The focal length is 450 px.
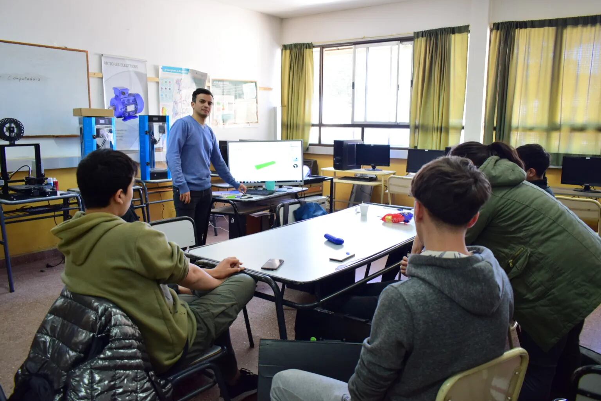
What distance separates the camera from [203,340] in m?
1.64

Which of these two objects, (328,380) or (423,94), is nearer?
(328,380)

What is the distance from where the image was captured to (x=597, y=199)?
4782mm

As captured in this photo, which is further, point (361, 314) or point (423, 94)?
point (423, 94)

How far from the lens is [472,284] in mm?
983

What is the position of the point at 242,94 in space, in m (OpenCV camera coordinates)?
(-0.83, -1.53, 6.46)

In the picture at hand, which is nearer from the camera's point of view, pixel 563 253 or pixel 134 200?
pixel 563 253

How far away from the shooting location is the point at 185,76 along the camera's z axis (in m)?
5.59

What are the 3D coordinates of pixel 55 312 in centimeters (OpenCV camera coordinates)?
(-74, 34, 135)

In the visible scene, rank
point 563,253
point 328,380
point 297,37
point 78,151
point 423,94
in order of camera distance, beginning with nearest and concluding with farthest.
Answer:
point 328,380 → point 563,253 → point 78,151 → point 423,94 → point 297,37

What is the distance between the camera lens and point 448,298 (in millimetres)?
986

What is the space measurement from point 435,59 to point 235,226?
3553mm

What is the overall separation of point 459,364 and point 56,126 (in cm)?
449

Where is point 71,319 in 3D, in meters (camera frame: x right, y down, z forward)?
(-0.67, 0.35, 1.31)

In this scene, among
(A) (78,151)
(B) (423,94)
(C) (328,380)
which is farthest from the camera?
(B) (423,94)

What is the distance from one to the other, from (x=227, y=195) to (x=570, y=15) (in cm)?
428

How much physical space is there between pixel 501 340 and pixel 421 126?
5.20 metres

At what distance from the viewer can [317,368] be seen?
1.54 metres

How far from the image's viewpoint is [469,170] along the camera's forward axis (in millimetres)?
1108

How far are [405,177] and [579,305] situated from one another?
367 cm

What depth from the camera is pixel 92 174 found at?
1462 mm

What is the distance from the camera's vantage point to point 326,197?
15.8 ft

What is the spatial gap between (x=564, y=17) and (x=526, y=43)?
0.44m
